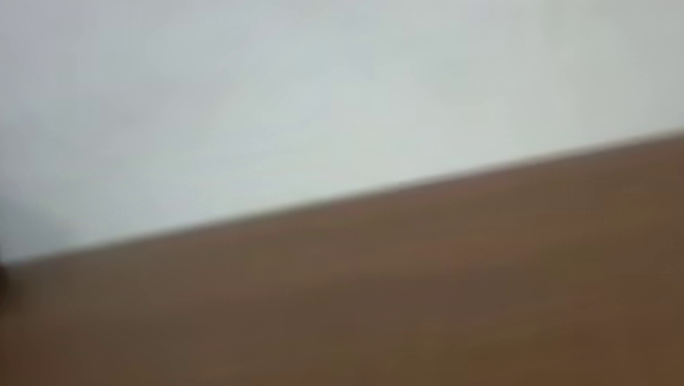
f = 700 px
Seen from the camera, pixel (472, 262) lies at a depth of 48.3 cm.
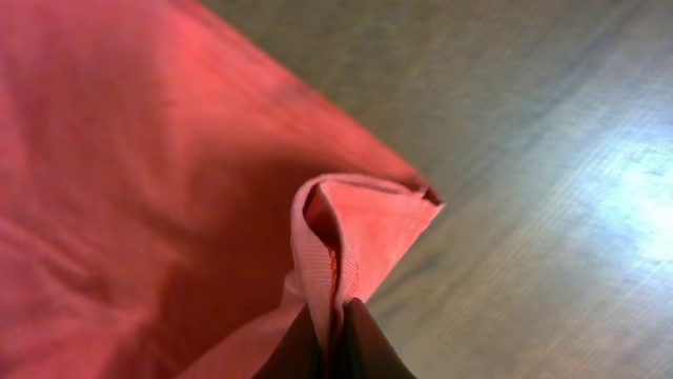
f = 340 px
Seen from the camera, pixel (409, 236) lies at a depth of 17.0 cm.
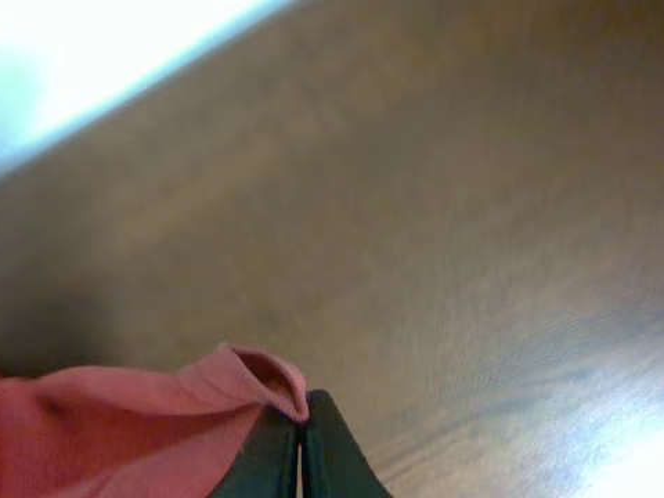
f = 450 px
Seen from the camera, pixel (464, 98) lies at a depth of 40.7 cm.
